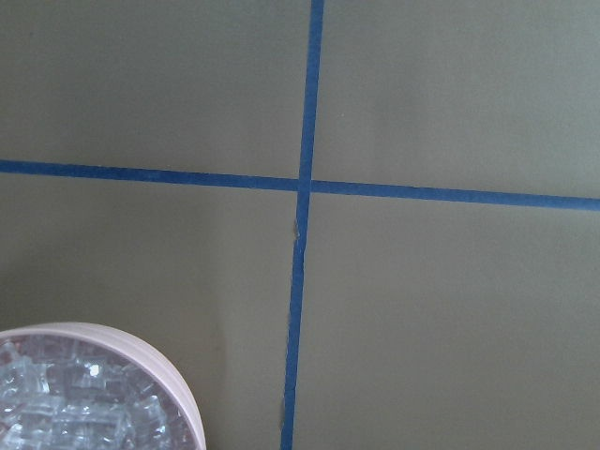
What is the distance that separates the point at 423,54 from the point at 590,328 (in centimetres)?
27.3

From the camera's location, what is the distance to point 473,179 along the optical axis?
35.6 centimetres

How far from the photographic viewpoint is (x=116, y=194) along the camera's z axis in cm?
34.7

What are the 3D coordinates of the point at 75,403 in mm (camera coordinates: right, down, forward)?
(-151, 121, 290)

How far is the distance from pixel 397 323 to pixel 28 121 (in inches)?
13.36

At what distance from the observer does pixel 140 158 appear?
1.133 ft

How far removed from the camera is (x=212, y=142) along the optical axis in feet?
1.136

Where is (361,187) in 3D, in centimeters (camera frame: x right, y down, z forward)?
(5.0, -3.0, 35.4)

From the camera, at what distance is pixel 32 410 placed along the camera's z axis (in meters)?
0.287

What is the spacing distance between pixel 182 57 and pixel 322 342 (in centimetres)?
25.7

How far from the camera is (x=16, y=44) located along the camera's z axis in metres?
0.334

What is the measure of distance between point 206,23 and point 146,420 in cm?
29.6

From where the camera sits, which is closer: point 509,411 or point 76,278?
point 76,278

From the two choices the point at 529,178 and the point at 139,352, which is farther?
the point at 529,178

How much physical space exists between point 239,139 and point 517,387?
12.51 inches

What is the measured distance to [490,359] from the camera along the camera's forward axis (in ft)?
1.215

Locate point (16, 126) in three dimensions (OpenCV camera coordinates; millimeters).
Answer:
(-224, -77, 339)

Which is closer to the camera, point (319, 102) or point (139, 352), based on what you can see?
point (139, 352)

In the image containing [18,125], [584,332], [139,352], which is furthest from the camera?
[584,332]

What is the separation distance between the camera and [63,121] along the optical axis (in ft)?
1.117

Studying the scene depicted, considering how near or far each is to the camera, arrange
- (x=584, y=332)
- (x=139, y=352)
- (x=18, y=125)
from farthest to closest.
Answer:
(x=584, y=332) > (x=18, y=125) > (x=139, y=352)

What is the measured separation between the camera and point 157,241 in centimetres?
35.1

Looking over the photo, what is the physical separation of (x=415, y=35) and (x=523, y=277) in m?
0.220
